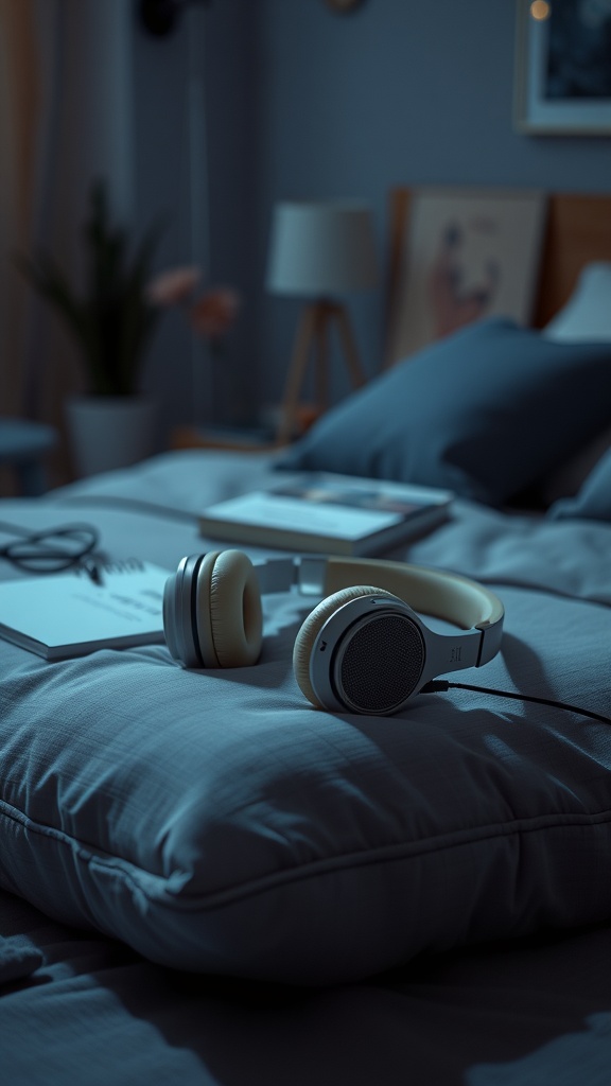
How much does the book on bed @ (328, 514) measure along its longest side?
0.22 m.
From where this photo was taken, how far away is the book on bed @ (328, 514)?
1.59 m.
